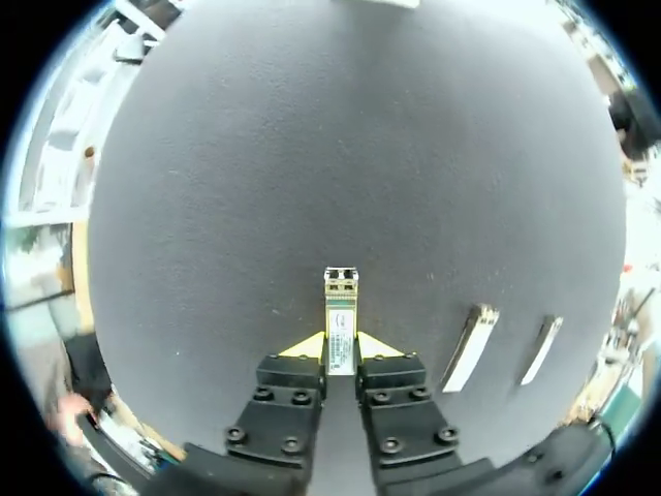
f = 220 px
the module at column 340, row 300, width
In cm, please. about 1.5 cm
